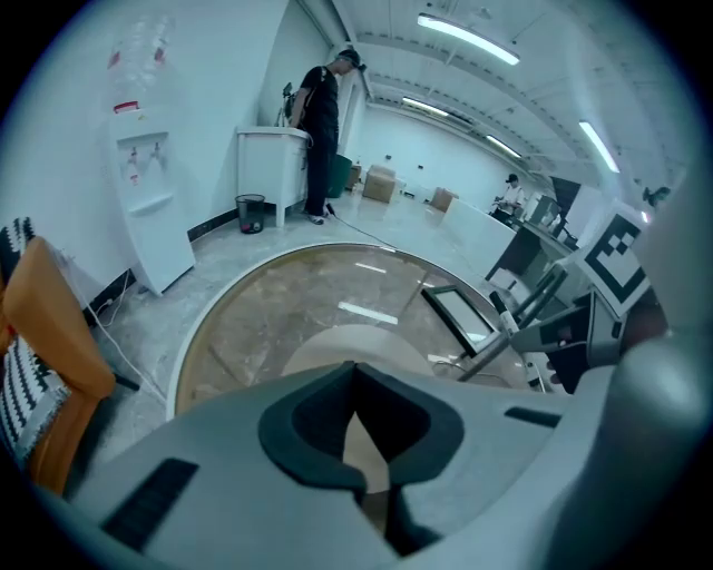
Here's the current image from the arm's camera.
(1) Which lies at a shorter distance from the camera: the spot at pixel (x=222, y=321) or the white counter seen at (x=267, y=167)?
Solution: The spot at pixel (x=222, y=321).
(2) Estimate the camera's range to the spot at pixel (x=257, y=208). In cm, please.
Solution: 112.8 cm.
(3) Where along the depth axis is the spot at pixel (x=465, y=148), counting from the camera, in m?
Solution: 3.756 m.
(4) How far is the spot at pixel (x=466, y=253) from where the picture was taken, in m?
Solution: 2.097 m.
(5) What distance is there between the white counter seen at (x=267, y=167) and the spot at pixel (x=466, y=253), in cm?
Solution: 251.0 cm.
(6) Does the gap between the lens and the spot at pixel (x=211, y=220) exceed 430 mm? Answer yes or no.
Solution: Yes.
